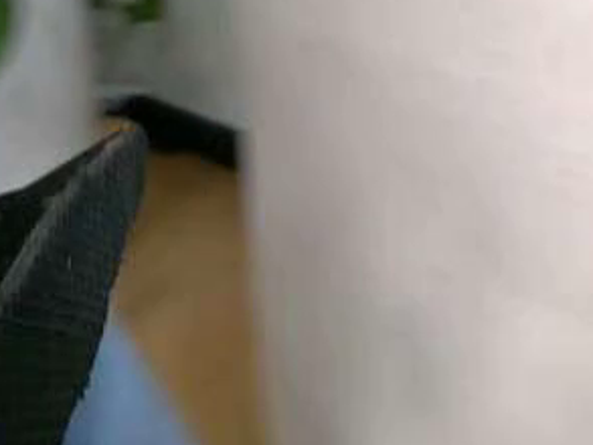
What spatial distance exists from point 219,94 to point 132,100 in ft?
0.662

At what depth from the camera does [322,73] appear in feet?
1.042

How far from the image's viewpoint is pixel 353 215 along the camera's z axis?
1.084 ft

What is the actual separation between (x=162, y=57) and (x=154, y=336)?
0.452 meters

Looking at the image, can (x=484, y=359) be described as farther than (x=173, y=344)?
No

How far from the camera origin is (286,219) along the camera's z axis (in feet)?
1.249

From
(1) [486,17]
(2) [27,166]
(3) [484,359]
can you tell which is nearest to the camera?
(1) [486,17]

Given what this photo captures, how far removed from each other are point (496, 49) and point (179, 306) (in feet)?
2.388

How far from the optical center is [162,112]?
1.215 metres

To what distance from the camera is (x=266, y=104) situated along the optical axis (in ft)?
1.220

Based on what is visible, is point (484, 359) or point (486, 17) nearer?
point (486, 17)

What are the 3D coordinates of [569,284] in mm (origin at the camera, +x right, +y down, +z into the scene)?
(124, 21, 288)

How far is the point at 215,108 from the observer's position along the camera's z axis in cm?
115.5

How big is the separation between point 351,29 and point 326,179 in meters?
0.066

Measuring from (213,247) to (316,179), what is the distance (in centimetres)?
68.6

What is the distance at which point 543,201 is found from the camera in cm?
27.5

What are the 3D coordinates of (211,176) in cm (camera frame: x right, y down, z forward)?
(-14.4, -6.2, 115.5)

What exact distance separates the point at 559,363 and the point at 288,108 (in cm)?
16.8

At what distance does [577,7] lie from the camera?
0.241 m

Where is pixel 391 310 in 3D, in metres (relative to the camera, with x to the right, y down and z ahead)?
(0.049, 0.033, 0.334)

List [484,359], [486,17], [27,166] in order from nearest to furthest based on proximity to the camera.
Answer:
[486,17] < [484,359] < [27,166]

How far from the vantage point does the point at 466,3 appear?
0.257 m
